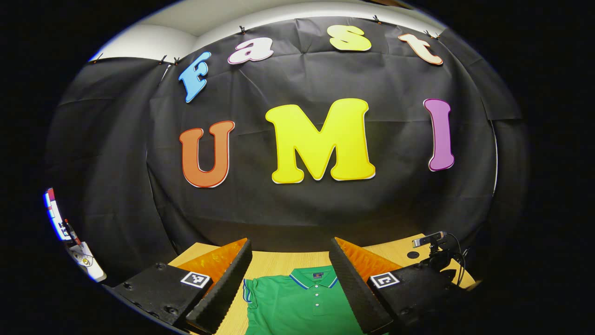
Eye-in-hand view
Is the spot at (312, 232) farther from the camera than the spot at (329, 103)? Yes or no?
yes
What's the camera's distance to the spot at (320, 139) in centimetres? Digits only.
42.0
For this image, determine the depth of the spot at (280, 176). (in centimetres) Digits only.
45.1
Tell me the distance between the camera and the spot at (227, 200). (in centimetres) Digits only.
48.9
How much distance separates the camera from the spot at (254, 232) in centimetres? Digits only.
50.2
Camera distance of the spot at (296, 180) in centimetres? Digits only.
44.7
